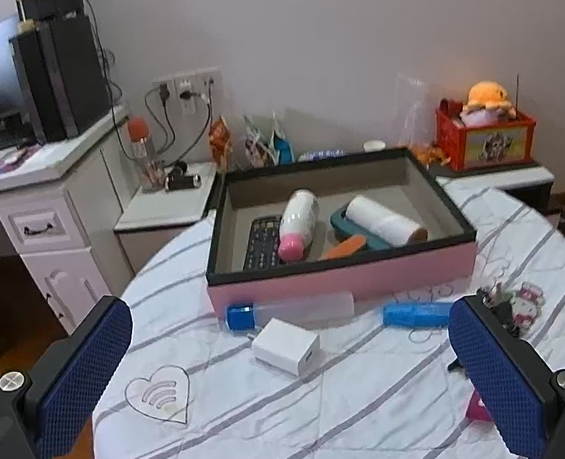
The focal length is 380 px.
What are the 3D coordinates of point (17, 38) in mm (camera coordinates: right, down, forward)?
(-778, -527, 812)

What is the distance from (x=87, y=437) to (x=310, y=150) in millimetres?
1250

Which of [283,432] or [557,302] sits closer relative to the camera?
[283,432]

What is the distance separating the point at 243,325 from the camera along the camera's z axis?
1.221 feet

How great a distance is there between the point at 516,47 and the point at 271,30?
0.915 m

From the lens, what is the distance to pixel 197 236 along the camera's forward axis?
20.84 inches

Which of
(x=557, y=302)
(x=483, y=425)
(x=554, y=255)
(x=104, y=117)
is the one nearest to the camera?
(x=483, y=425)

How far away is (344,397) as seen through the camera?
299 mm

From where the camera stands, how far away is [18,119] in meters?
1.168

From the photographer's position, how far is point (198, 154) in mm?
1382

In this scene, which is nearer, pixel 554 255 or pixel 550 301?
pixel 550 301

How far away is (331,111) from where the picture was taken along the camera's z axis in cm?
129.6

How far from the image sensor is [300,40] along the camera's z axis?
1.163m

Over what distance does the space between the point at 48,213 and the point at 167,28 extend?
2.383ft

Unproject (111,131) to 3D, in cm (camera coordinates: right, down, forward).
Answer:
(-57.6, -31.6, 116.6)

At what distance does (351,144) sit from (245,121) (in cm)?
39.5

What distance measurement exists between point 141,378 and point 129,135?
1.069 metres

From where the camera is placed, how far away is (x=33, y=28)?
81.4 centimetres

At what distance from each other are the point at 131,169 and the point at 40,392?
1326mm

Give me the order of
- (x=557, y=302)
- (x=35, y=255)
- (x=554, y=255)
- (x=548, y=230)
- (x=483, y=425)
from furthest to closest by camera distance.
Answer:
(x=35, y=255) → (x=548, y=230) → (x=554, y=255) → (x=557, y=302) → (x=483, y=425)

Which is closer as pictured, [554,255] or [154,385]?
[154,385]

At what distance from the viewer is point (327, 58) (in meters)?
1.193

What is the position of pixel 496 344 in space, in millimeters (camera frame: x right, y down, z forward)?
(53, 30, 82)
